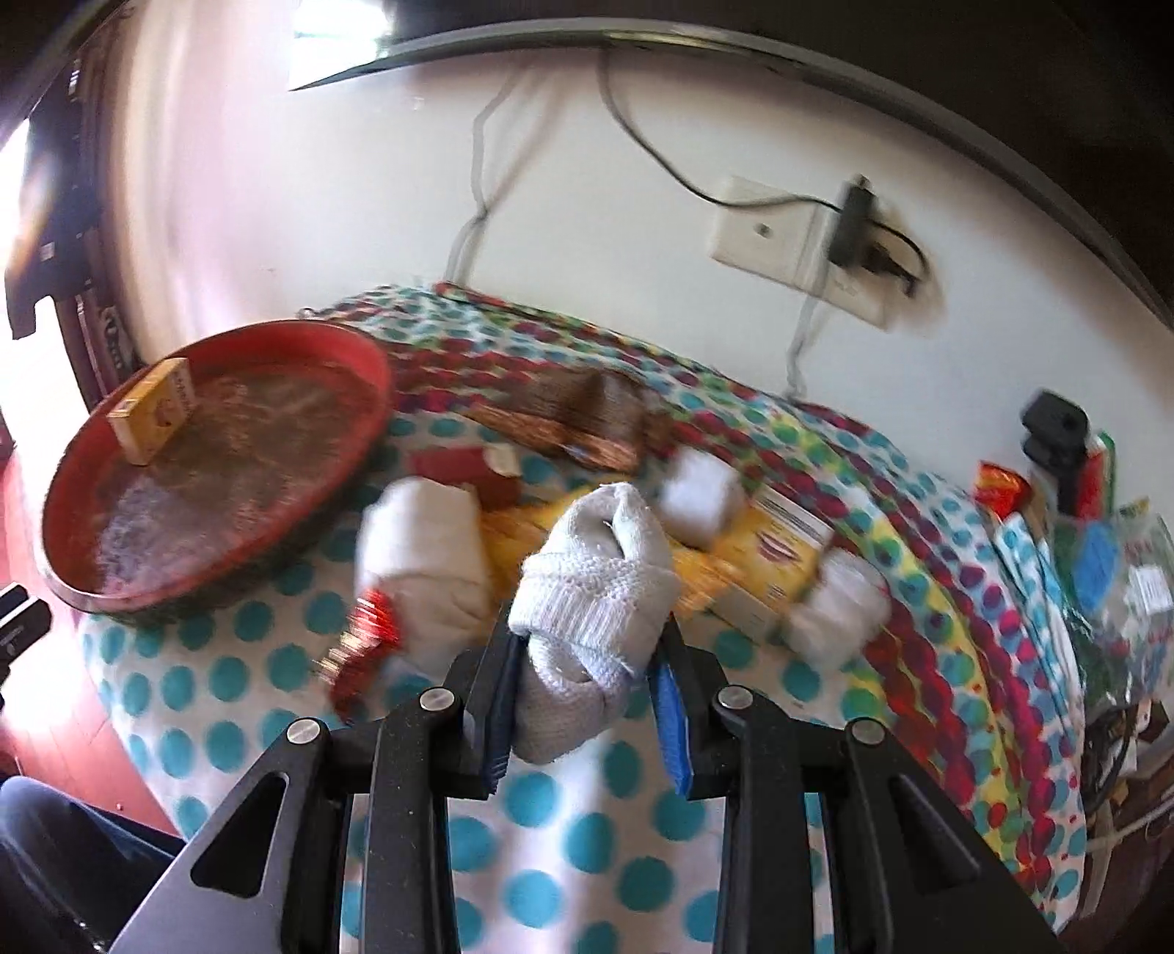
To reach the polka-dot cloth at [585, 856], does the red tray at [254, 442] need to go left or right, judging by the image?
(A) right
(B) left
(A)
For grasp planning: is the width of the white knitted sock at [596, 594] more than 4.7 centimetres?
(A) Yes
(B) No
(B)
The polka-dot cloth at [585, 856] stays put while the red tray at [254, 442] is moved to it. Is that move closer to the camera or farther from the camera?
(A) farther
(B) closer
(B)
Seen from the camera, does the white knitted sock have to move closer or farther to get over to the red tray at [254, 442]?
(A) closer
(B) farther
(B)
